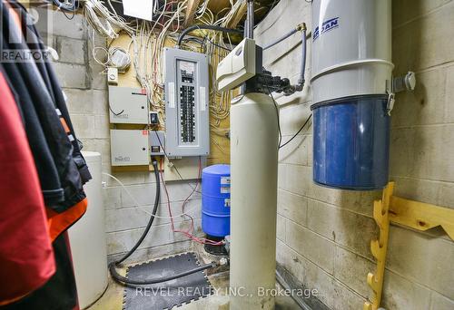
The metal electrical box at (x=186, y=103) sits 85 inches from the camera.
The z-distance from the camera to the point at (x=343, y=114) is 43 inches.
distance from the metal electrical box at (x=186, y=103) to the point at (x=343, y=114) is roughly 55 inches
